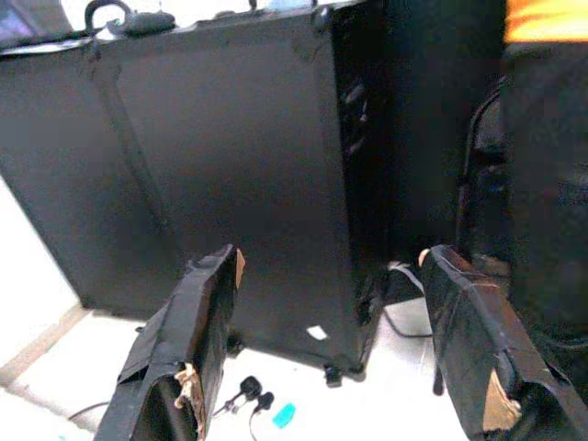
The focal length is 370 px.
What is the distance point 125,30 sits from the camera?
0.67 meters

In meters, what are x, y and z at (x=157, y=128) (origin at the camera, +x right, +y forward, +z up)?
(-0.253, 0.686, 0.164)

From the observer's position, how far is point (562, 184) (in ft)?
1.24

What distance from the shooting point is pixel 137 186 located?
2.619ft

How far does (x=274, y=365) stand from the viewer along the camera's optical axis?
3.244ft

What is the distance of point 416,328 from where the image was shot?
1012 millimetres

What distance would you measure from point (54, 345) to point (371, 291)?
3.311 feet

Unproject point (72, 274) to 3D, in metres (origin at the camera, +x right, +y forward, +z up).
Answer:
(-0.683, 1.139, -0.175)

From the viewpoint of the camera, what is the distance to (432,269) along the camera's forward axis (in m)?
0.10

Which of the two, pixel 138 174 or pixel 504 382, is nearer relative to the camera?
pixel 504 382

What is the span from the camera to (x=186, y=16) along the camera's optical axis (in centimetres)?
86.3

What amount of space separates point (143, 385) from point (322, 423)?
2.982 feet

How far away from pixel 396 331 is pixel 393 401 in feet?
0.63

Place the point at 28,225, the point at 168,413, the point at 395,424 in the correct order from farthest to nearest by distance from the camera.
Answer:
the point at 28,225 → the point at 395,424 → the point at 168,413

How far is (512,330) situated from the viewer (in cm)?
6.8

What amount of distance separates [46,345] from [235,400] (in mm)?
671

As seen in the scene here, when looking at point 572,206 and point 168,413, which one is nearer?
point 168,413

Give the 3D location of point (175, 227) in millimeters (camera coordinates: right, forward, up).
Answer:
(-266, 828, -23)

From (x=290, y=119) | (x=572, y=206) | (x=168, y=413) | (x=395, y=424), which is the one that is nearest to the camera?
(x=168, y=413)

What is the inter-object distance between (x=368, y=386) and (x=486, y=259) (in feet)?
1.42

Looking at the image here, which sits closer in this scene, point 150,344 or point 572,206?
point 150,344

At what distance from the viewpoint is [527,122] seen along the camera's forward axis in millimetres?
390

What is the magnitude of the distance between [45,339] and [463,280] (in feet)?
4.53
